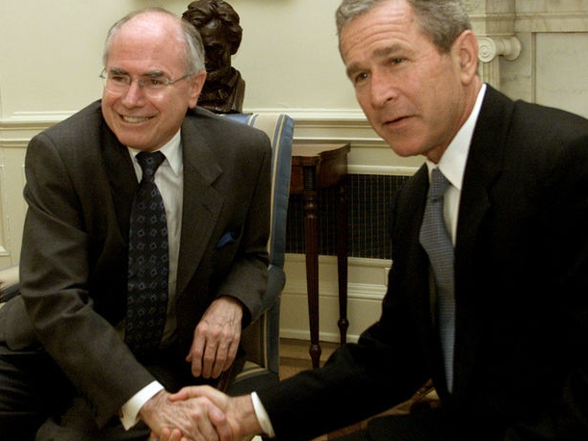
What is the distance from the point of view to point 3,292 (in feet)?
8.54

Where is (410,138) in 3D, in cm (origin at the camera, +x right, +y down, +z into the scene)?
(21, -15, 175)

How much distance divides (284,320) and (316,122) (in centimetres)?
93

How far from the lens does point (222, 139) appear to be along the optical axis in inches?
101

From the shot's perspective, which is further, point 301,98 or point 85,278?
point 301,98

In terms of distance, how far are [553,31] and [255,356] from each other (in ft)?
6.06

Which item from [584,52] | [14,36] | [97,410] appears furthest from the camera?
[14,36]

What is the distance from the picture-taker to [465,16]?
1783 mm

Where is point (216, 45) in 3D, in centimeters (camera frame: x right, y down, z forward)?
(-30, -67, 375)

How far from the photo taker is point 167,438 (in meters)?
2.02

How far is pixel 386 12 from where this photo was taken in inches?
68.5

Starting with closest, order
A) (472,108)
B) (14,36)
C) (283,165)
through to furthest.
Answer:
(472,108) → (283,165) → (14,36)

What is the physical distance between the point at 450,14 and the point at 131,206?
3.28 feet

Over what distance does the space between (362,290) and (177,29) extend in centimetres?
215

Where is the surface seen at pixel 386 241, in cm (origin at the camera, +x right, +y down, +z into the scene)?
(40, 9, 425)

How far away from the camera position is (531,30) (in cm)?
378

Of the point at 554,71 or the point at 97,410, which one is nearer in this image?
the point at 97,410

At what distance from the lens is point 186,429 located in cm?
202

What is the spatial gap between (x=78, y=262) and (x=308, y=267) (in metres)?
1.68

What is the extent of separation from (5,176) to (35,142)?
2.33 metres

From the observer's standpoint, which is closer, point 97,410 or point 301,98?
point 97,410

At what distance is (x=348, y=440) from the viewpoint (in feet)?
6.26

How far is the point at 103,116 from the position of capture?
2471 mm
